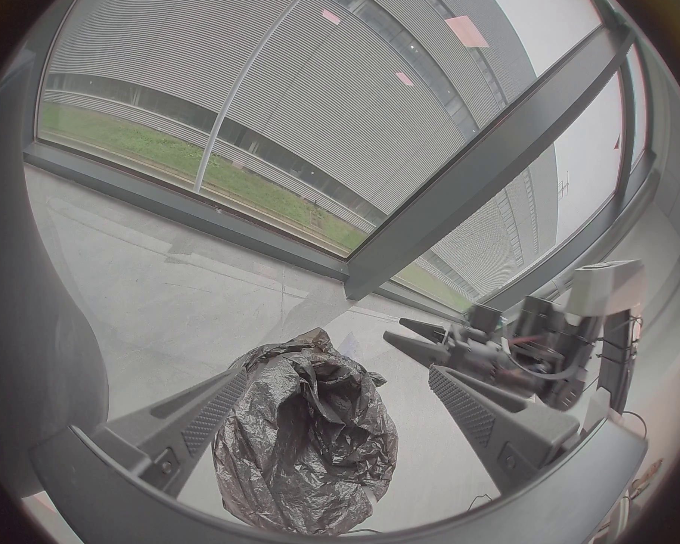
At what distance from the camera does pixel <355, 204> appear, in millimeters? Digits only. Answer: 617
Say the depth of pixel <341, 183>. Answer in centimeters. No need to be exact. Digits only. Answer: 55
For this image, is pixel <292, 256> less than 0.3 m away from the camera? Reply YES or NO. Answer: NO
